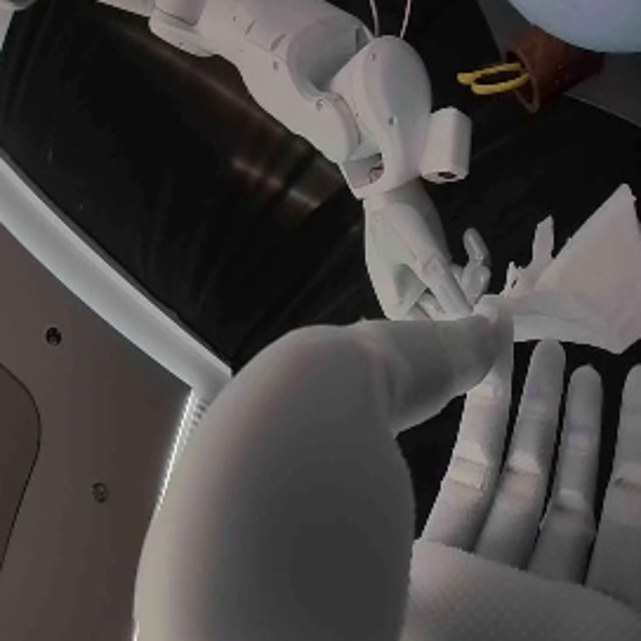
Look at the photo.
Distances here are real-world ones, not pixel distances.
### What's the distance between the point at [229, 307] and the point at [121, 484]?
2.6 feet

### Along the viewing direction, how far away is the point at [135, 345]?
4.6 feet

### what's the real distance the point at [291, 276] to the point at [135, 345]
2.5 feet

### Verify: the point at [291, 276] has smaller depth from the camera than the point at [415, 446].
No

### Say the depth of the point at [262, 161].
3.9 feet

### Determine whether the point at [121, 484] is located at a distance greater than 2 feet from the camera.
Yes

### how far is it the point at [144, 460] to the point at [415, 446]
3.8 feet

